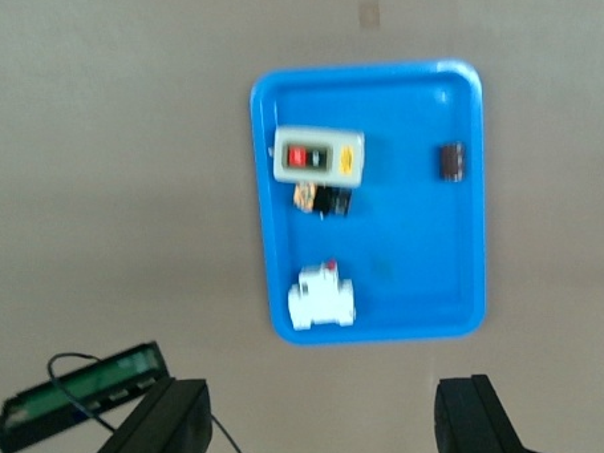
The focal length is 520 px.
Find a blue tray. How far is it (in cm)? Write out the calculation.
Pixel: (409, 241)
Opposite edges: (364, 66), (382, 341)
Apparent span = sqrt((382 - 364)^2 + (341 - 66)^2) = 276 px
Actual span: about 33.1 cm
Distance = focal length * actual span / apparent span = 520 * 33.1 / 276 = 62.4 cm
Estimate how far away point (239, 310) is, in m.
0.667
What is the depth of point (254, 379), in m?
0.687
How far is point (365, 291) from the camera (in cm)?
66.0
